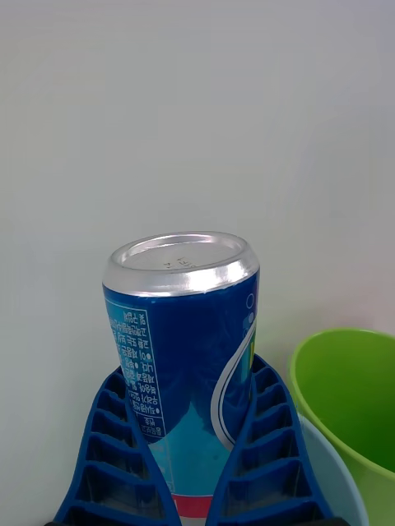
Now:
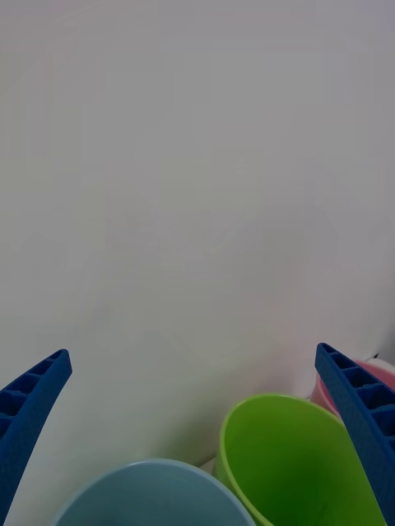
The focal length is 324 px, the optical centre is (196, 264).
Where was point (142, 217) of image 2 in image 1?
[190, 120]
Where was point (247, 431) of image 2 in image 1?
[322, 370]
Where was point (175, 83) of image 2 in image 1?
out of view
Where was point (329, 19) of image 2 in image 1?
out of view
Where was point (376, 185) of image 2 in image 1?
out of view
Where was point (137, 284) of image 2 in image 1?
[191, 201]
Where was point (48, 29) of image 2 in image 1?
out of view
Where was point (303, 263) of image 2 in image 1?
[383, 183]
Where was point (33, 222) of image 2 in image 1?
[74, 125]
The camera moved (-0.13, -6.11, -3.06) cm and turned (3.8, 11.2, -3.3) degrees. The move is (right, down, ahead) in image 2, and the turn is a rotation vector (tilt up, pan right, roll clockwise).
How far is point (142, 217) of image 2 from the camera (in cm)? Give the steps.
Same point in image 1: (190, 120)
Lens distortion: small
With the camera's turn undone = (190, 120) rotated by (-3.8, -11.2, 3.3) degrees = (134, 141)
Shift in y = 141 - 217 = -76 px
Pixels from centre = 141 - 264 = -123 px
Depth = (focal length * move down - pixels from centre * move ahead) / shift = (324 * (-6.11) - (-123) * (-3.06)) / (-76) = (-1979.64 - 376.38) / (-76) = -2356.02 / (-76) = 31.0 cm
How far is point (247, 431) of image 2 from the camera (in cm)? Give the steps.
Same point in image 1: (322, 370)
Lens distortion: small
With the camera's turn undone = (322, 370) rotated by (-3.8, -11.2, 3.3) degrees = (249, 393)
Shift in y = 393 - 431 = -38 px
Pixels from centre = 393 - 264 = 129 px
Depth = (focal length * move down - pixels from centre * move ahead) / shift = (324 * (-6.11) - 129 * (-3.06)) / (-38) = (-1979.64 - (-394.74)) / (-38) = -1584.9 / (-38) = 41.7 cm
